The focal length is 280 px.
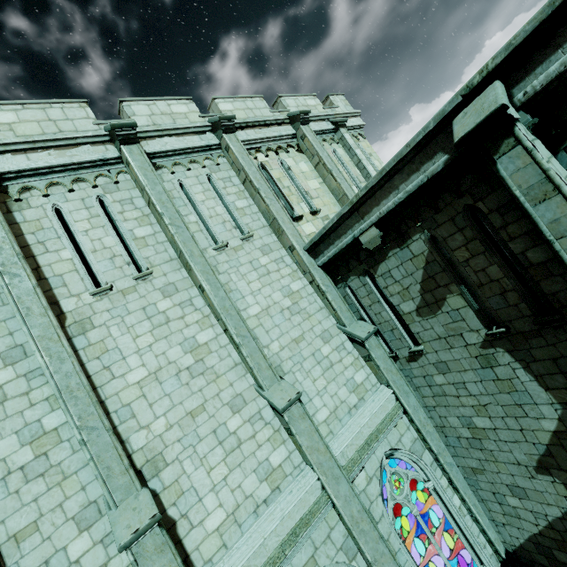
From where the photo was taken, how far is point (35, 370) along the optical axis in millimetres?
5512

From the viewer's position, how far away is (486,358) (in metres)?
6.36

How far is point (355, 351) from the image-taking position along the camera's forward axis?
8617 mm

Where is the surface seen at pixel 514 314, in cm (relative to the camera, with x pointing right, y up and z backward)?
(458, -62, -562)

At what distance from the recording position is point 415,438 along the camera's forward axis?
803 centimetres

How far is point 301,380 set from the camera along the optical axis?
7.52 m

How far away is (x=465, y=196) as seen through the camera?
17.9 ft

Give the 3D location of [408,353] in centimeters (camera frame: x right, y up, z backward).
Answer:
(352, -198, -796)

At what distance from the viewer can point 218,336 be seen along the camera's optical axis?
720 centimetres

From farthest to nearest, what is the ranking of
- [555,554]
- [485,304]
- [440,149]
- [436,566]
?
1. [436,566]
2. [555,554]
3. [485,304]
4. [440,149]

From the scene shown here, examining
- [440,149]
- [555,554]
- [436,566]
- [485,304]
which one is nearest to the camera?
[440,149]

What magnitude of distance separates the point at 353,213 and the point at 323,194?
14.6 feet

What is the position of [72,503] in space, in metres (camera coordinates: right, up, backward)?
(-3.66, -3.81, -4.91)

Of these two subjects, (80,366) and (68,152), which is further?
(68,152)

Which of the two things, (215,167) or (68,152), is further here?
(215,167)

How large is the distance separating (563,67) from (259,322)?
7.16 meters

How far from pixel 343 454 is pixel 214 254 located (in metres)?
6.16

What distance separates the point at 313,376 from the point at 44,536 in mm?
5839

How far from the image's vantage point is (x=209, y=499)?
5.67m

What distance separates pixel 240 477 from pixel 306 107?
545 inches

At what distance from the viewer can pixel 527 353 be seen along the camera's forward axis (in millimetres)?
5699

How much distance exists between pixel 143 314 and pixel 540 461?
947 centimetres

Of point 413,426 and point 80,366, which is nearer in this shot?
point 80,366
